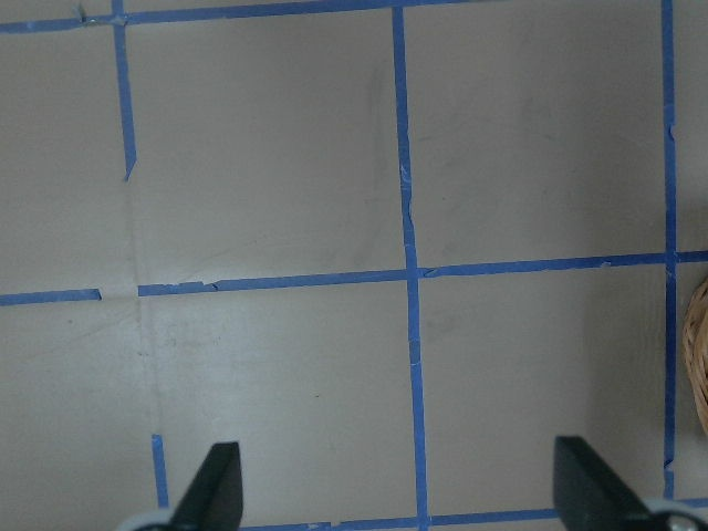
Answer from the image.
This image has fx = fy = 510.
The range from the camera to pixel (x=72, y=72) is 451 millimetres.
From the viewpoint of this photo, pixel (x=426, y=278) is 470 millimetres away.
In camera coordinates, pixel (x=230, y=222) has a depth of 464 millimetres.
The depth of pixel (x=396, y=23) is 448 millimetres.
